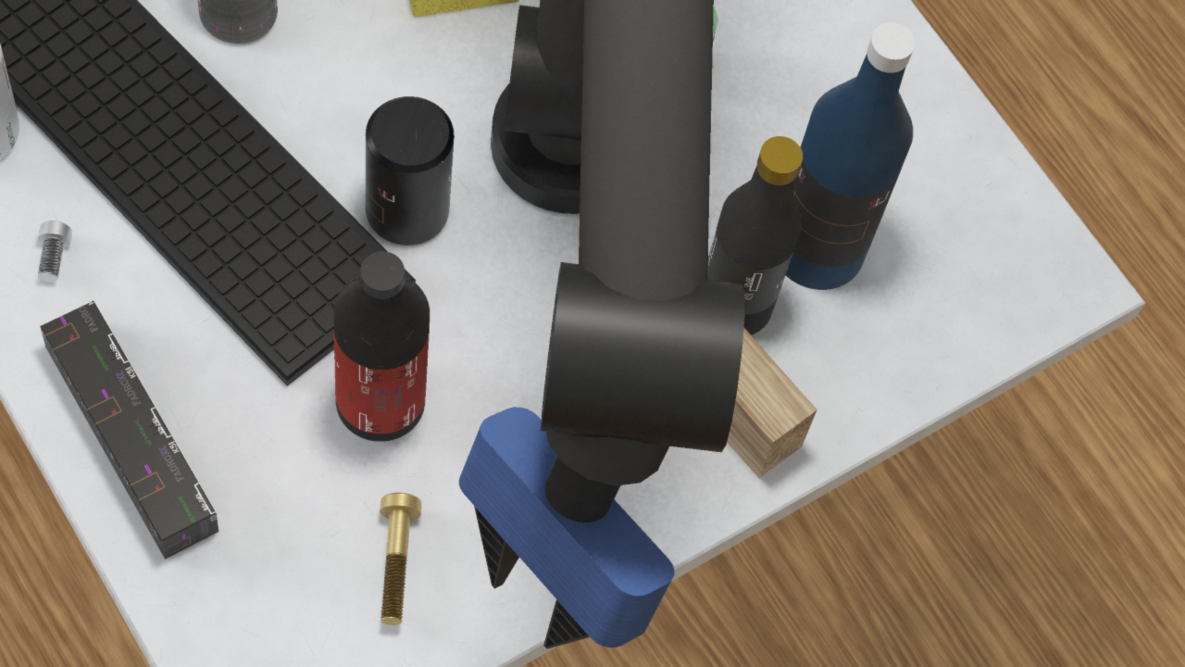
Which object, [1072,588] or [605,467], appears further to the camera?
[1072,588]

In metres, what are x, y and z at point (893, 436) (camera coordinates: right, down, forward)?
(0.231, 0.079, 1.837)

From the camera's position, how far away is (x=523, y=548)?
57.80 inches

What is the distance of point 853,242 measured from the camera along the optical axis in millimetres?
1819

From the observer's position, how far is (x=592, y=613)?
1438mm

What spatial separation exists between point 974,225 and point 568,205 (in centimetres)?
32.9

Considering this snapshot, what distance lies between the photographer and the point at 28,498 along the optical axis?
8.421 feet

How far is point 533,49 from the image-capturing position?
1780mm

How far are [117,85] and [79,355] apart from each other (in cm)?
24.9

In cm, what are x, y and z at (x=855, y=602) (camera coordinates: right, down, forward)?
(28.6, 29.2, 259.6)

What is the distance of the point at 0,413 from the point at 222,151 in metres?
0.845

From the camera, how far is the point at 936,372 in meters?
1.864

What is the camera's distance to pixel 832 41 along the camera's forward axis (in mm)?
1991

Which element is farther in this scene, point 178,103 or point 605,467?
point 178,103

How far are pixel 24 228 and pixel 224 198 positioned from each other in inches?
6.11

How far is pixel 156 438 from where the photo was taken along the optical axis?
174.3 cm

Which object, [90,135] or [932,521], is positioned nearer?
[90,135]
